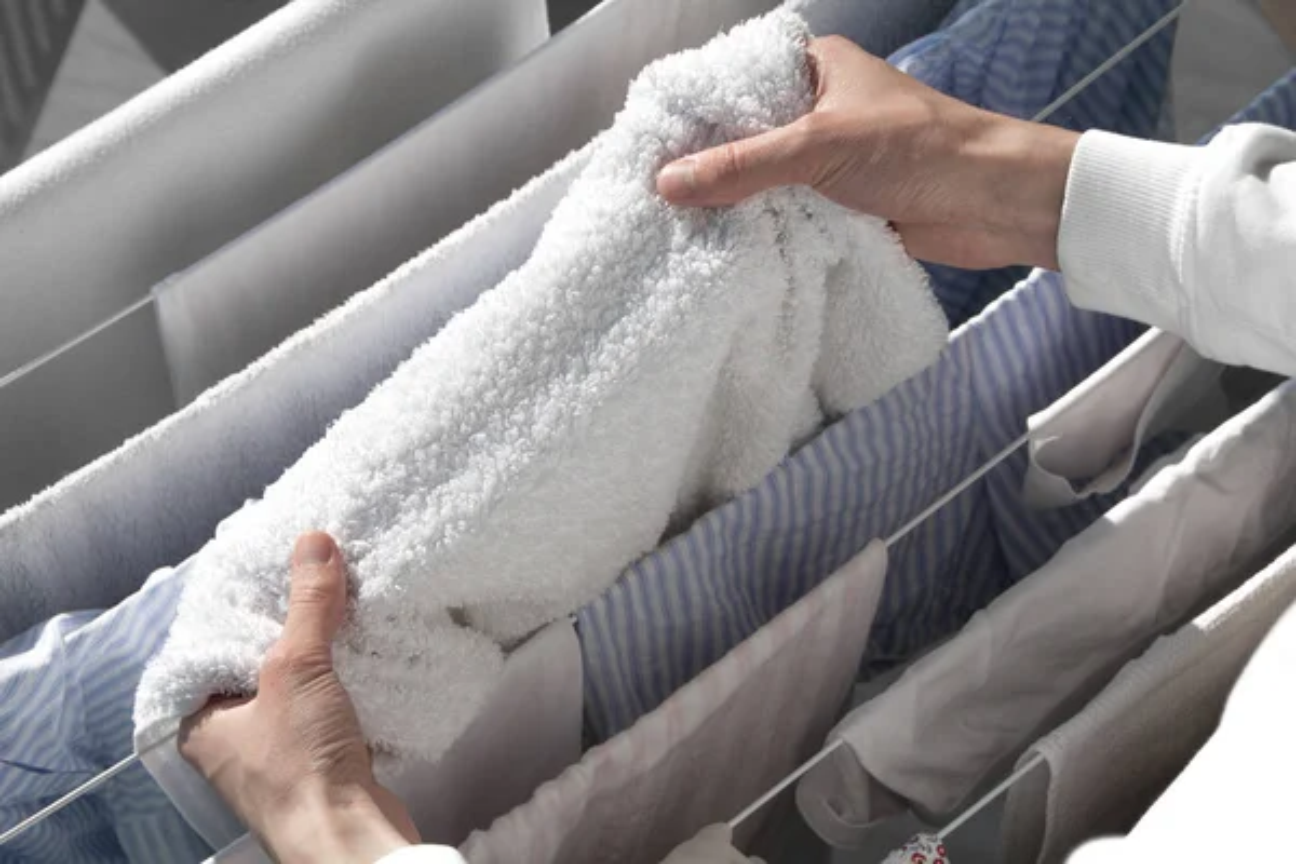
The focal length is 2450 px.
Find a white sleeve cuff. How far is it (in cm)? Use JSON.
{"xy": [1128, 225], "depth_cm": 100.7}
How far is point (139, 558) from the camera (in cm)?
101.1
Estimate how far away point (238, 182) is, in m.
1.093
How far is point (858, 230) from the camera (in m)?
0.969
